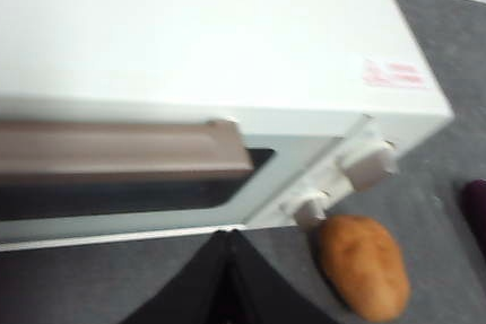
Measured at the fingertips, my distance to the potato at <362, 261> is 33.2 cm.
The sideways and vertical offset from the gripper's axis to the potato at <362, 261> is 11.2 cm right and 17.1 cm down.
